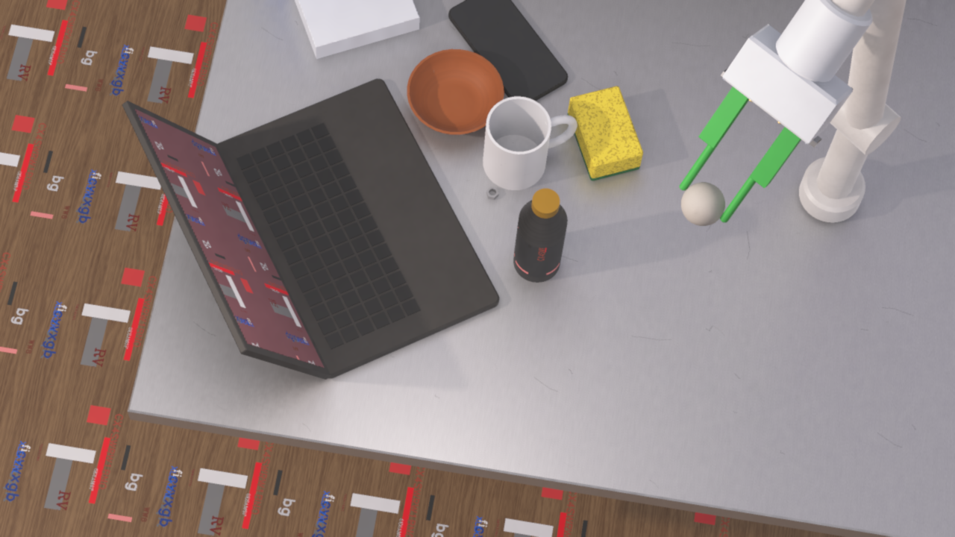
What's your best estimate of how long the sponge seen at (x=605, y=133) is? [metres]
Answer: 0.10 m
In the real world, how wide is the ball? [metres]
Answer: 0.04 m
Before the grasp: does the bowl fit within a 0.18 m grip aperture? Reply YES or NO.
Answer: YES
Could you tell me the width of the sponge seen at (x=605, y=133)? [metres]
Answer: 0.07 m
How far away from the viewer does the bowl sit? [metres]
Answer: 2.53 m
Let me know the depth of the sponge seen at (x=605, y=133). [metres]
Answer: 2.47 m
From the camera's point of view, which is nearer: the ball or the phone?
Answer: The ball
